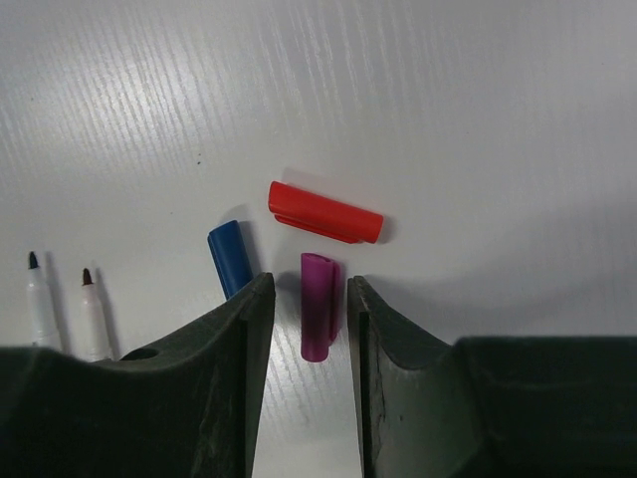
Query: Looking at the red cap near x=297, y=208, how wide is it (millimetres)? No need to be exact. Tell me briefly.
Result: The red cap near x=297, y=208 is approximately 13 millimeters in width.
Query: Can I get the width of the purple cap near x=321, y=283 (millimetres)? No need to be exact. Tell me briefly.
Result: The physical width of the purple cap near x=321, y=283 comes out to 14 millimeters.
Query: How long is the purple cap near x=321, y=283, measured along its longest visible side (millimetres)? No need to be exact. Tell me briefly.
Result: The longest measurement of the purple cap near x=321, y=283 is around 42 millimeters.
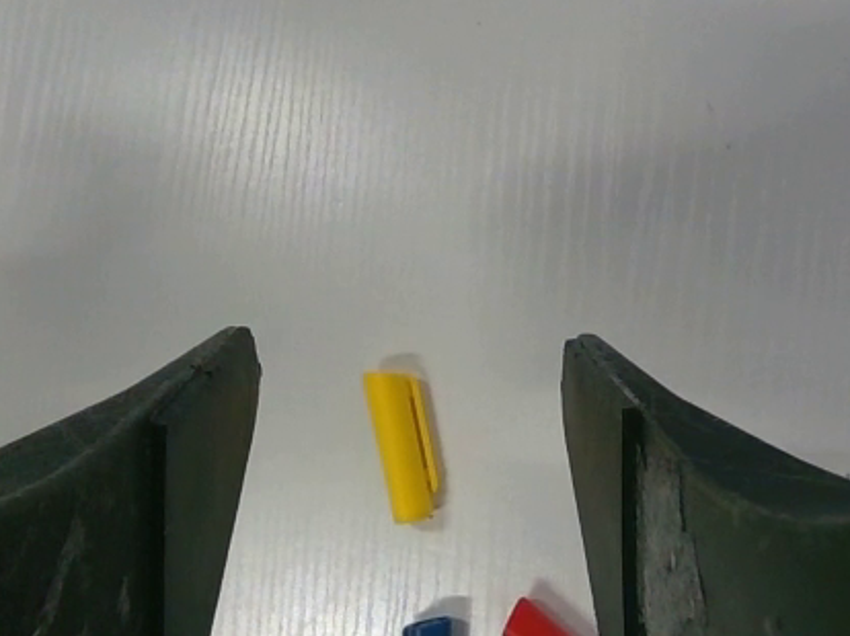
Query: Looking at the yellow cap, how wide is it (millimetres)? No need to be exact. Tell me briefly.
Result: The yellow cap is approximately 14 millimeters in width.
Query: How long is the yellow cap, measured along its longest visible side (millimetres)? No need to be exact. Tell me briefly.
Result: The longest measurement of the yellow cap is around 40 millimeters.
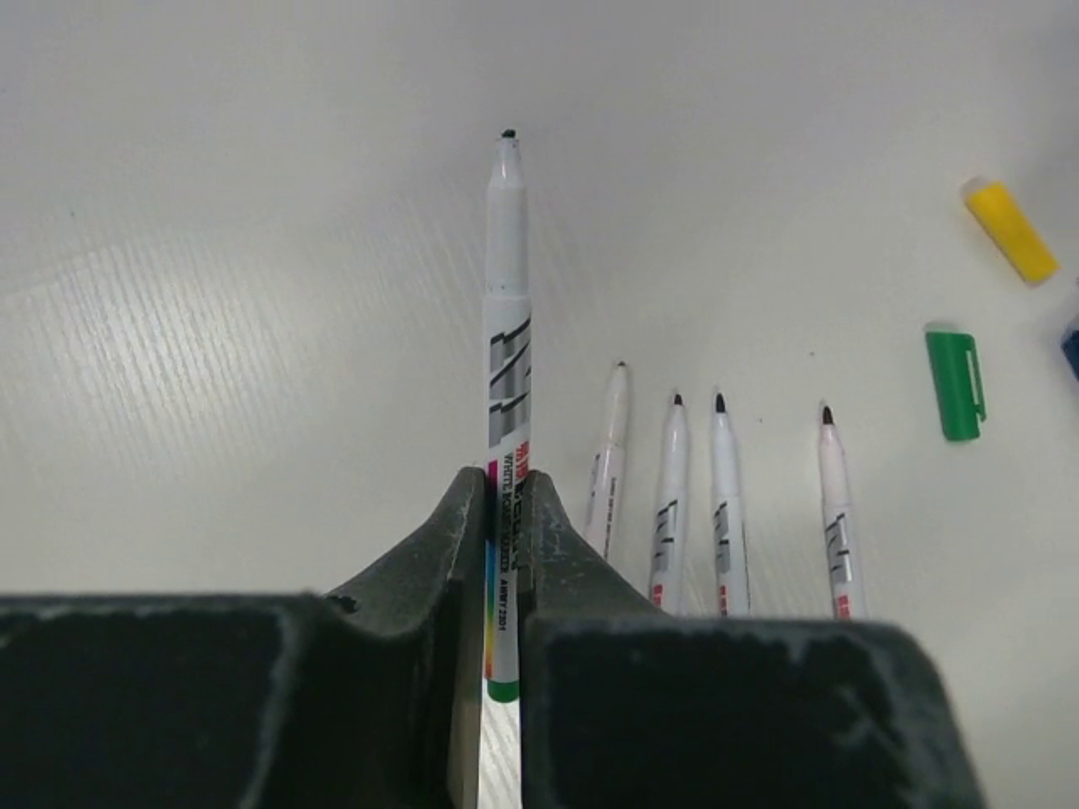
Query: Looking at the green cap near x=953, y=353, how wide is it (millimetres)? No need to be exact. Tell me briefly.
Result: The green cap near x=953, y=353 is approximately 16 millimeters in width.
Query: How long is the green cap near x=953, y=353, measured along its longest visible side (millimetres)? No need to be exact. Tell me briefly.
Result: The longest measurement of the green cap near x=953, y=353 is around 41 millimeters.
